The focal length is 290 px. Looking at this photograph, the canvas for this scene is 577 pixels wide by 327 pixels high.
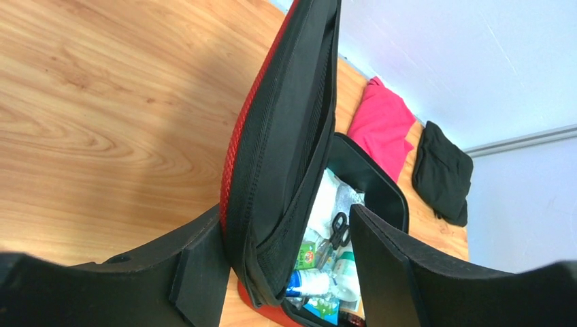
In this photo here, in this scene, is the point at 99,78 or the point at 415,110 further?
the point at 415,110

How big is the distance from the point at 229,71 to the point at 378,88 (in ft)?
1.153

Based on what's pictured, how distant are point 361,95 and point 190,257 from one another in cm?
61.3

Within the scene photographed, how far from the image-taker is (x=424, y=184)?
28.17 inches

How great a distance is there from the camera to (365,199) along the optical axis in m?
0.525

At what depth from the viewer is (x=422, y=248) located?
0.276ft

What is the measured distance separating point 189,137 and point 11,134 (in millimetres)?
158

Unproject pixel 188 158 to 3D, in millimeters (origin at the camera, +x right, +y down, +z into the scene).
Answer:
(-126, -10, 351)

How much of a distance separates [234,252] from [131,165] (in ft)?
0.824

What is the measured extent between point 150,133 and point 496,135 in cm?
96.6

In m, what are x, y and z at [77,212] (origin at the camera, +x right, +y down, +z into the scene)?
(-0.201, 0.043, 0.270)

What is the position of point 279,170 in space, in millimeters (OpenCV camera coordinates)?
(-5, 2, 110)

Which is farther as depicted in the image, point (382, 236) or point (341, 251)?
point (341, 251)

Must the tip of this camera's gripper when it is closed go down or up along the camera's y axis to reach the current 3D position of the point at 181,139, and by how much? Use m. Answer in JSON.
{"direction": "up", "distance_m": 0.050}

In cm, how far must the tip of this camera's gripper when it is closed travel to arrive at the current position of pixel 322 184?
30.7

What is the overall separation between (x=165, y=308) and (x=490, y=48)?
71.9cm

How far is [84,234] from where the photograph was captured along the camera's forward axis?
26.9cm

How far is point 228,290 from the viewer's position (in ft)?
1.154

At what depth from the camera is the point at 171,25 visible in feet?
1.218

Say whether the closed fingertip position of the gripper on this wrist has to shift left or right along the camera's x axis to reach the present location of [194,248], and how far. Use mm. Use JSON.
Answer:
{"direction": "left", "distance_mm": 28}

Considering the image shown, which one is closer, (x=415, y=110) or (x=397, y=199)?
(x=397, y=199)

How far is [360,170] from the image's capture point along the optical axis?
0.473 meters

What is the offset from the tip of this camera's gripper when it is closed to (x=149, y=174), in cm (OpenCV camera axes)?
(-15.7, -1.0, 16.9)

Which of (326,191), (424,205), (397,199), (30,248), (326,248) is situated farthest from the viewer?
(424,205)

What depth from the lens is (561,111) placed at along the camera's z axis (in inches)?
29.49

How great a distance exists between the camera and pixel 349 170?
1.577ft

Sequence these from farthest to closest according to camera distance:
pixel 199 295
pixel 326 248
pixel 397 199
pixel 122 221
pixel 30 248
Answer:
pixel 397 199 → pixel 326 248 → pixel 122 221 → pixel 30 248 → pixel 199 295
